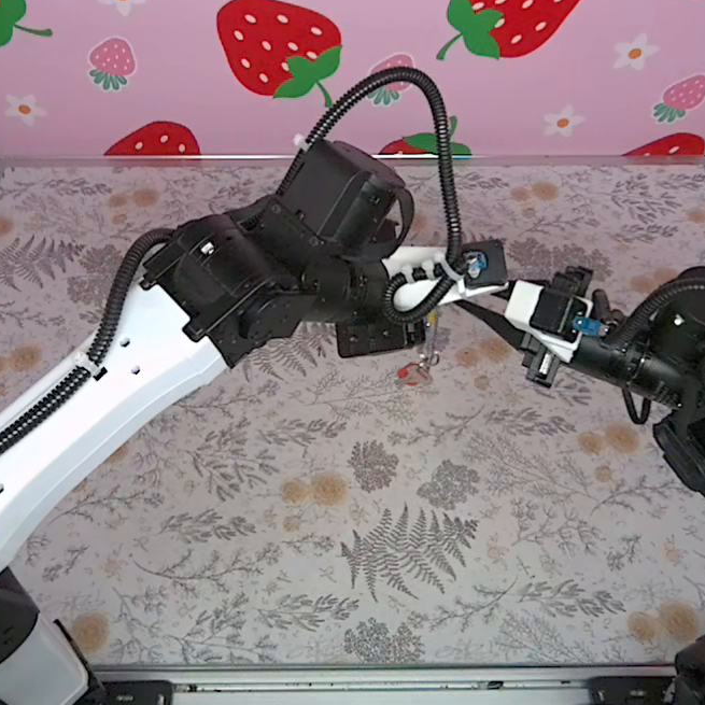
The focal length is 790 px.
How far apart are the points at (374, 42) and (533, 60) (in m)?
0.235
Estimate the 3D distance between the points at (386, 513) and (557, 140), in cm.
66.4
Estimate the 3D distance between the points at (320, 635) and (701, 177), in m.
0.887
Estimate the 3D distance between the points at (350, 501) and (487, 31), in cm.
65.8
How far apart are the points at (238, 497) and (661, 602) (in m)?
0.468
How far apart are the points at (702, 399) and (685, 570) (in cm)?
38.1
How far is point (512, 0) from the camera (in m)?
1.071
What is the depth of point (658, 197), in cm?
120.1
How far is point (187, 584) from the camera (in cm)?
84.2
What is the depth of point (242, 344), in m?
0.483
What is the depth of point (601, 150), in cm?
128.0
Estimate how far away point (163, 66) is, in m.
1.153
